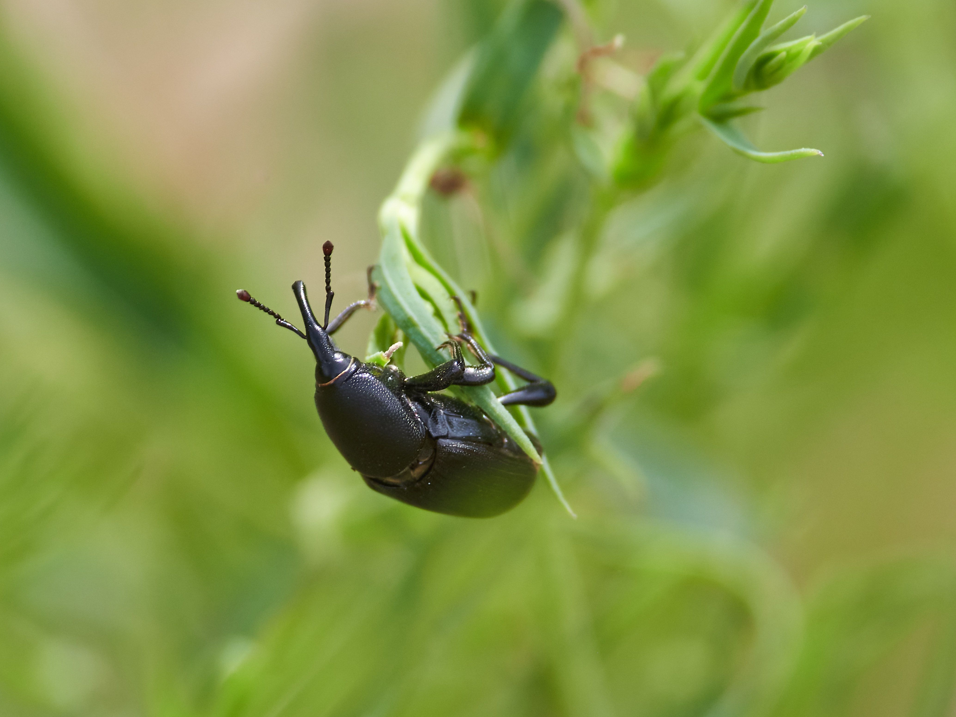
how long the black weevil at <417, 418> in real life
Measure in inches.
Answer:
Roughly 0.6 inches
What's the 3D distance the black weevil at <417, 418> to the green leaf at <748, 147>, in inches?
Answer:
Roughly 0.9 inches
